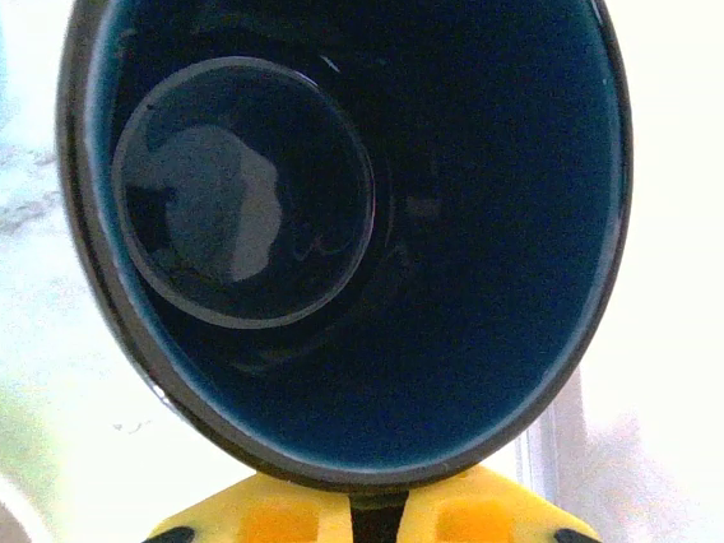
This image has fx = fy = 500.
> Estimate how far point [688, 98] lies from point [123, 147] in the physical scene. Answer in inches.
My estimate is 10.9 inches.
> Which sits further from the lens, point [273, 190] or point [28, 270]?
I'd go with point [28, 270].
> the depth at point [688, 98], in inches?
10.3 inches from the camera.
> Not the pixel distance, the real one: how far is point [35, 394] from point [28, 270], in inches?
1.7 inches or so.
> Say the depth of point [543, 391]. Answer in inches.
Roughly 3.1 inches.
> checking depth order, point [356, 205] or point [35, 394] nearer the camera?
Should be point [356, 205].
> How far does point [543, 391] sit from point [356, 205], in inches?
They're about 3.1 inches apart.
